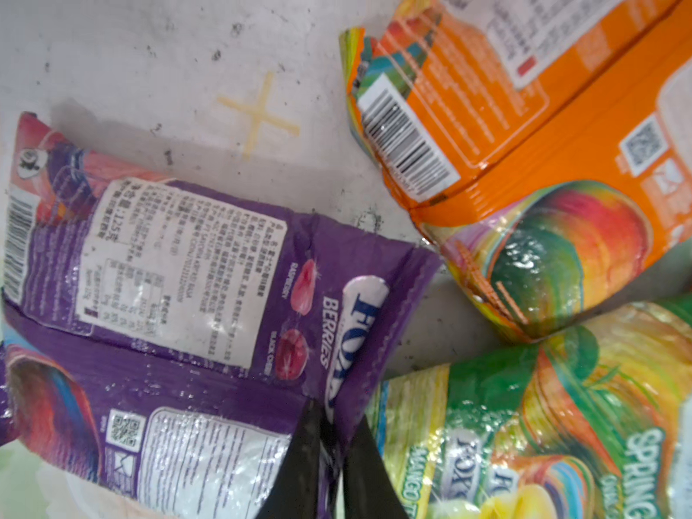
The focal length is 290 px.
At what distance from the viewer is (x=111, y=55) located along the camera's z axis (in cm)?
10.5

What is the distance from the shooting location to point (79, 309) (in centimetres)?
9.0

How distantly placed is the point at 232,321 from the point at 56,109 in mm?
110

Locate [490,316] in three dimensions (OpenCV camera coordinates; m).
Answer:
(0.053, 0.020, 0.111)

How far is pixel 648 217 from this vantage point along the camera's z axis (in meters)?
0.091

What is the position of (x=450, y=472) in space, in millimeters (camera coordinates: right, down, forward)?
(34, 65, 99)

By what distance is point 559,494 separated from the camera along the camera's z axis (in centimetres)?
9.9

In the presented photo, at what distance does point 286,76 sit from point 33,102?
0.102 meters

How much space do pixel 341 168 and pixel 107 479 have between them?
0.130 metres

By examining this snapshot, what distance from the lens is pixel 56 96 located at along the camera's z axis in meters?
0.108

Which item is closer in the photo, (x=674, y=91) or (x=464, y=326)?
(x=674, y=91)

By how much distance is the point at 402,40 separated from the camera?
81 millimetres

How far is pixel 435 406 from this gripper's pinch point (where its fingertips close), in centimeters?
3.6

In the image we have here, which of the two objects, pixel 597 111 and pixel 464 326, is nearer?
pixel 597 111

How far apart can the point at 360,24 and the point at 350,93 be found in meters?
0.037

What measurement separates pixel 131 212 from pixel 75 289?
0.095 ft

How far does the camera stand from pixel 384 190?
11.8cm

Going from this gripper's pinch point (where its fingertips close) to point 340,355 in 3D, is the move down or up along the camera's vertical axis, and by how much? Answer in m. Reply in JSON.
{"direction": "up", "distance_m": 0.022}

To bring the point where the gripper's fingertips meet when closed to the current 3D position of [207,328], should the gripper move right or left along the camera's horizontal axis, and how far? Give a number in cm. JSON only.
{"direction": "left", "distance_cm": 3.9}

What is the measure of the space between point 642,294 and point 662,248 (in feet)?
0.140

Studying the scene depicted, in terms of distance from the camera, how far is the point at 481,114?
0.263 feet

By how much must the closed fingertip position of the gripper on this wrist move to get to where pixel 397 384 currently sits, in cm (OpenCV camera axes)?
(2.4, -0.5, 1.5)

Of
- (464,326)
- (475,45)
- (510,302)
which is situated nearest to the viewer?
(475,45)

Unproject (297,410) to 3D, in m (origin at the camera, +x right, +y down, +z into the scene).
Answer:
(-0.015, 0.044, 0.091)

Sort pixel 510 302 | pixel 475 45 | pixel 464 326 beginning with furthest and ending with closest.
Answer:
pixel 464 326 → pixel 510 302 → pixel 475 45

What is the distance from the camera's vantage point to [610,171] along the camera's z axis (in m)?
0.086

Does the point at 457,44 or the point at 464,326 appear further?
the point at 464,326
